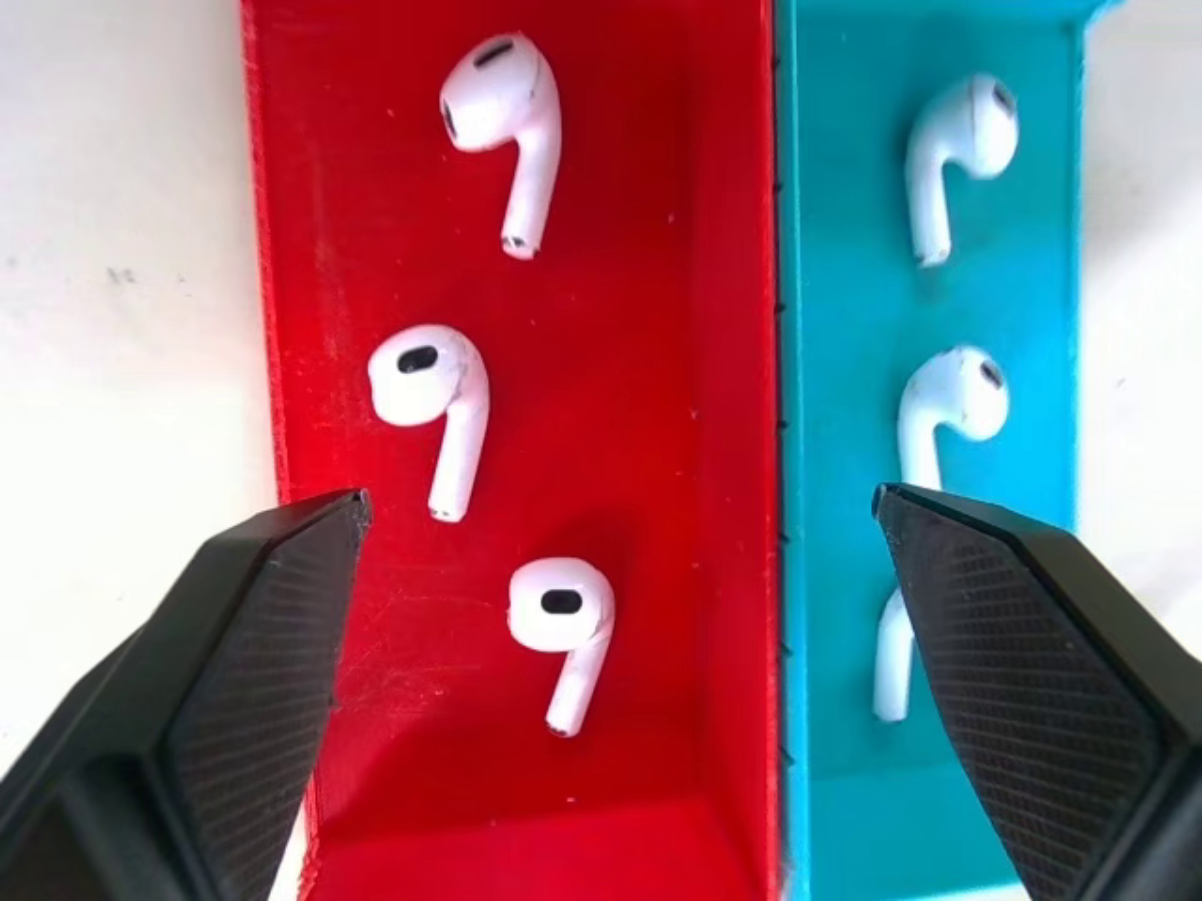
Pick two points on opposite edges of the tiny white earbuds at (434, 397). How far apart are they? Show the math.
True span: about 3.2 cm
Edge pixels: (399, 332), (476, 472)
Span in the image = sqrt((476 - 399)^2 + (472 - 332)^2) = 160 px
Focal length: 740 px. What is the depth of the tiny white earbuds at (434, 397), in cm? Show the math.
Distance = focal length * true span / span in the image = 740 * 3.2 / 160 = 14.8 cm
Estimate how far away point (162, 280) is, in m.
0.148
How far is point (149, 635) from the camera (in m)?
0.063
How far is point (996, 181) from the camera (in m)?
0.169
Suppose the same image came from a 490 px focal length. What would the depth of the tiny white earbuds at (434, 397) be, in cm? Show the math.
Distance = focal length * true span / span in the image = 490 * 3.2 / 160 = 9.8 cm
